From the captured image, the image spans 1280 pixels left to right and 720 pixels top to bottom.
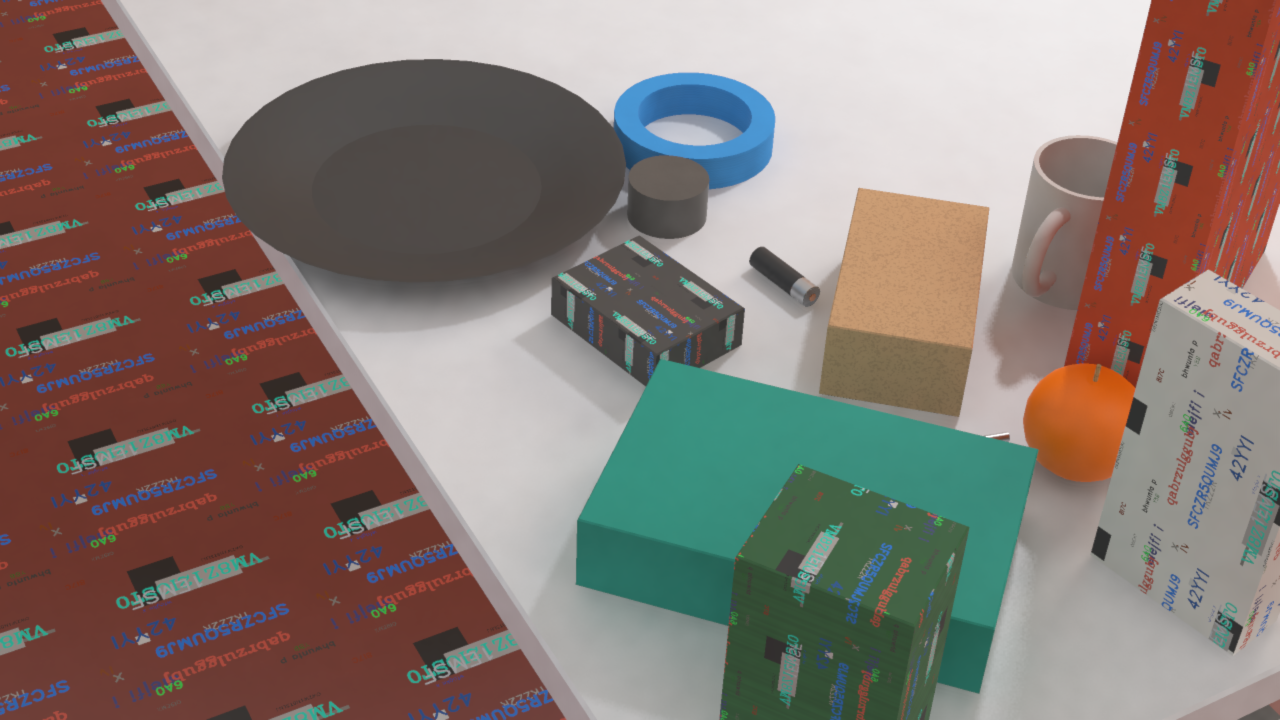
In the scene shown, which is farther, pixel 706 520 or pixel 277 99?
pixel 277 99

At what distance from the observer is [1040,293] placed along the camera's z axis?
1.086 metres

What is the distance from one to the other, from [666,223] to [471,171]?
14.1 centimetres

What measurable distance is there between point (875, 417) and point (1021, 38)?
513mm

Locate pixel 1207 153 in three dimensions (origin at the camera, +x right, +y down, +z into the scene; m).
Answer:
(0.278, -0.101, 0.903)

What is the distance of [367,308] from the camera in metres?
1.089

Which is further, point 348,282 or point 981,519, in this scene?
point 348,282

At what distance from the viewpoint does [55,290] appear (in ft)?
7.127

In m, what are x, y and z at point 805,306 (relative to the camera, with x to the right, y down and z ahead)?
(0.099, -0.032, 1.103)

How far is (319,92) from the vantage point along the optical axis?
1235mm

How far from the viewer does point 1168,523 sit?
89.8 centimetres

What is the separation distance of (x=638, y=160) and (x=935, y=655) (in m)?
0.490

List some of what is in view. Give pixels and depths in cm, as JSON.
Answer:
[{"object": "battery", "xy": [784, 276], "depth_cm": 110.7}, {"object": "mug", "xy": [1061, 218], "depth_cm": 106.4}]

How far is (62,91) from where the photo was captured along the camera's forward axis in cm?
251.0

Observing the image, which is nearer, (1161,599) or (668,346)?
(1161,599)

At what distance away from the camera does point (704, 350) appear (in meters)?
1.050

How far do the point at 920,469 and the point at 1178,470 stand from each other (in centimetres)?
12.6

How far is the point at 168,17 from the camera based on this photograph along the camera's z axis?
1.344 m
